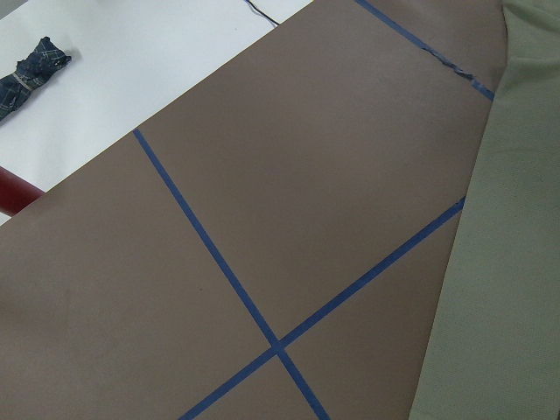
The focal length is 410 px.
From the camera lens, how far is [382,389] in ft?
1.378

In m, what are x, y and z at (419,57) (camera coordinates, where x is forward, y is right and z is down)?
(0.569, 0.194, -0.217)

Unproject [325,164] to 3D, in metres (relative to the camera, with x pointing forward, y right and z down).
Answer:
(0.538, 0.059, -0.064)

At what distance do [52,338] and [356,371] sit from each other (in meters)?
0.390

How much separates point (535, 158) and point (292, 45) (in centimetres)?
37.5

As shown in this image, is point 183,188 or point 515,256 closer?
point 515,256

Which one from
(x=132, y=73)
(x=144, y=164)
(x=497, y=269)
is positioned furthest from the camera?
(x=132, y=73)

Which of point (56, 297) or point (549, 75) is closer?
point (549, 75)

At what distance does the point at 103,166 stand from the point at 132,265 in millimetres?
176

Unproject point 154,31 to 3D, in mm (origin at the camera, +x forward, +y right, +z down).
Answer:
(867, -269, -387)

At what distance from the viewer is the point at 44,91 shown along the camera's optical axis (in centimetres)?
87.1

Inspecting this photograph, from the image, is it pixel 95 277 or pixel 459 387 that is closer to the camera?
pixel 459 387

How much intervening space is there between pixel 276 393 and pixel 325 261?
0.512 feet

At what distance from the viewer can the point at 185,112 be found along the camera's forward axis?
2.054ft

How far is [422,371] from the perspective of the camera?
417 millimetres

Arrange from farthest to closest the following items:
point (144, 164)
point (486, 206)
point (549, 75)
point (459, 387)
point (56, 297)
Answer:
point (144, 164) → point (56, 297) → point (549, 75) → point (486, 206) → point (459, 387)

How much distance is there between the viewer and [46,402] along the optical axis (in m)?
0.496

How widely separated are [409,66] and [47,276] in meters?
0.583

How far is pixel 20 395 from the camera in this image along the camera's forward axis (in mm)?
507

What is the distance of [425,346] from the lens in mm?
426

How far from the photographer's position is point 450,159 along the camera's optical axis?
0.500 meters

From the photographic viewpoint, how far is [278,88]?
60.4cm

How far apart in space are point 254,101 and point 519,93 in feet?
1.160
